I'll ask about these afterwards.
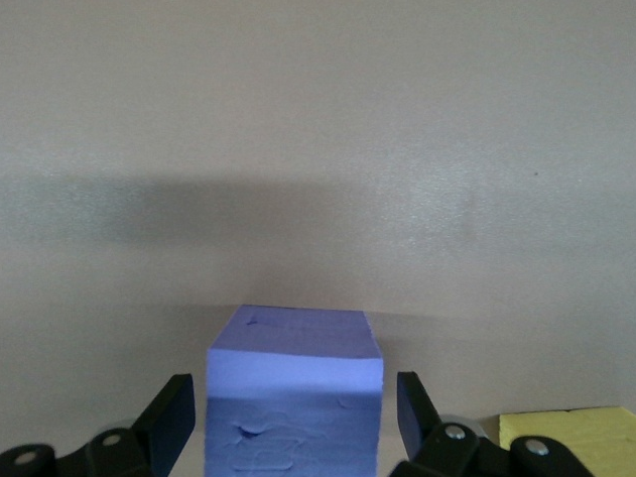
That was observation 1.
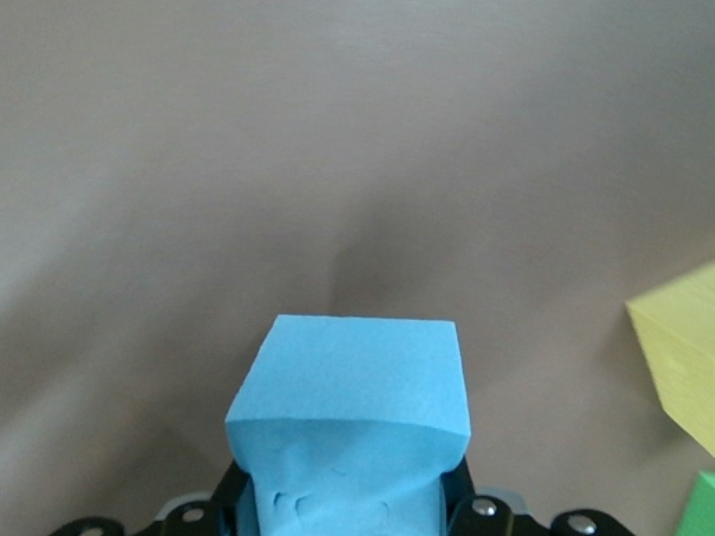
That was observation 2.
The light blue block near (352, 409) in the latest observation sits 13 cm from the camera.
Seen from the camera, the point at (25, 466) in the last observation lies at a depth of 23 cm.
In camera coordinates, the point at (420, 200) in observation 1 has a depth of 18 cm.
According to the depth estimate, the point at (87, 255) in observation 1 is 18 cm from the camera.
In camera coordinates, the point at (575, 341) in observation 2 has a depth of 22 cm.
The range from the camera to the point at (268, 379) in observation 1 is 13 cm.
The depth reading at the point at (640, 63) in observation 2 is 20 cm.
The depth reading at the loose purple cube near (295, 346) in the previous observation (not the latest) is 14 cm.
